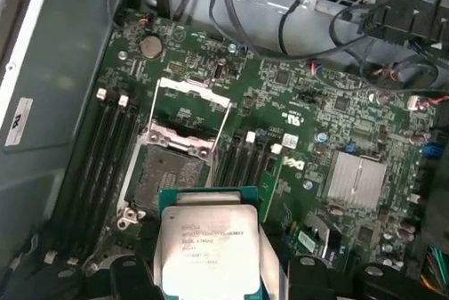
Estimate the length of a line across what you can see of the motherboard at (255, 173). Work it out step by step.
True span: about 30.9 cm
Edges: (82, 131), (416, 213)
Span in the image = sqrt((416 - 82)^2 + (213 - 131)^2) = 344 px
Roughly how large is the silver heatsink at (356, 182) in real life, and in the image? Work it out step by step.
True span: about 4.7 cm
Edges: (329, 175), (382, 189)
Span in the image = sqrt((382 - 329)^2 + (189 - 175)^2) = 55 px
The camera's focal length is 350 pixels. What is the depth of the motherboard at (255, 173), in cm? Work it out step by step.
Distance from the camera = focal length * true span / span in the image = 350 * 30.9 / 344 = 31.4 cm
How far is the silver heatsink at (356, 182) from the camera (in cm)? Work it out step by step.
Distance from the camera = focal length * true span / span in the image = 350 * 4.7 / 55 = 29.9 cm
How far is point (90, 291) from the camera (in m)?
0.102
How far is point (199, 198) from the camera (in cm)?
16.2
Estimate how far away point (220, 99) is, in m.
0.322
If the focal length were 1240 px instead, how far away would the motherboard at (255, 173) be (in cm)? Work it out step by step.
Distance from the camera = focal length * true span / span in the image = 1240 * 30.9 / 344 = 111.4 cm
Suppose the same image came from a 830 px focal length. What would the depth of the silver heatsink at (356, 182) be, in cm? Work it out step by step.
Distance from the camera = focal length * true span / span in the image = 830 * 4.7 / 55 = 70.9 cm
